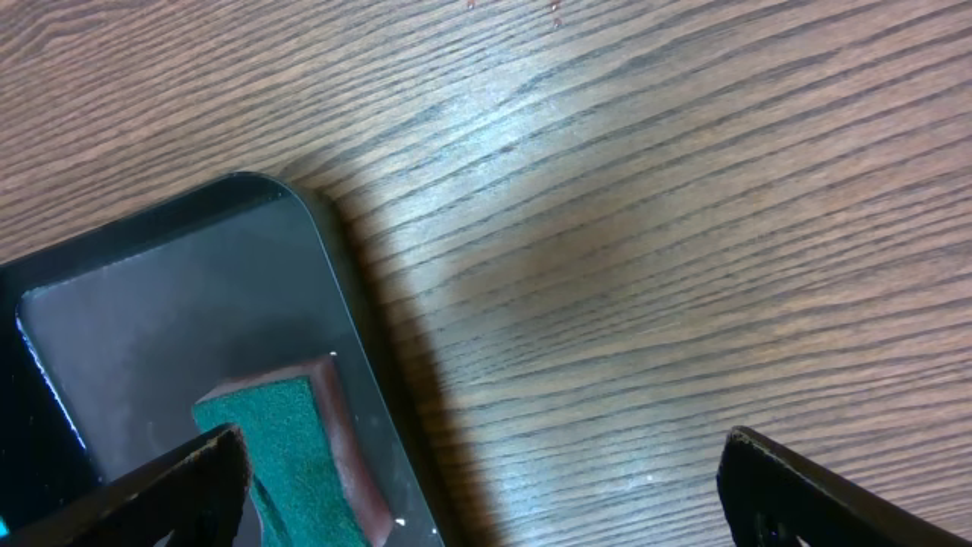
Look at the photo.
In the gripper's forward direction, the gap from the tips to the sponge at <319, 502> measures 7.6 cm.
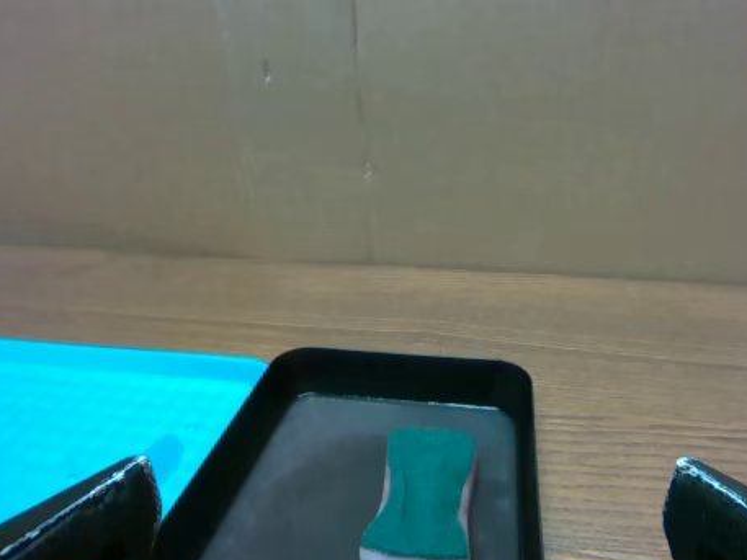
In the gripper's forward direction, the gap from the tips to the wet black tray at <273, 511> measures 15.7 cm.
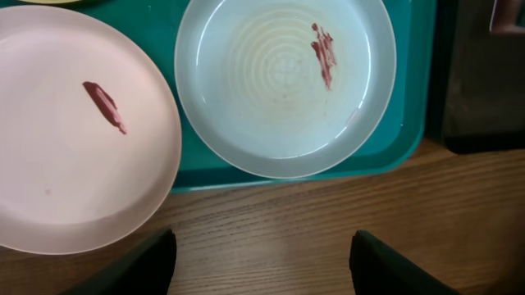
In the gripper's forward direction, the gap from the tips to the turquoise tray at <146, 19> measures 16.7 cm.
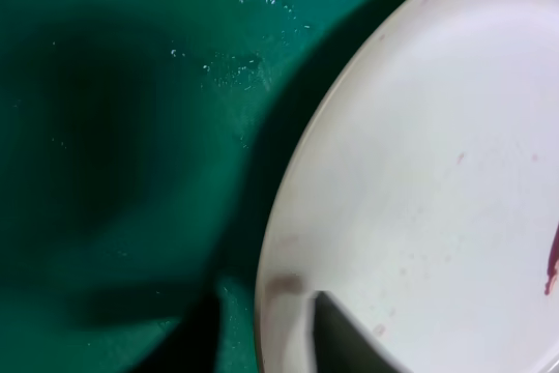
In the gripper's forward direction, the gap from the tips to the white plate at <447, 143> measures 3.4 cm.
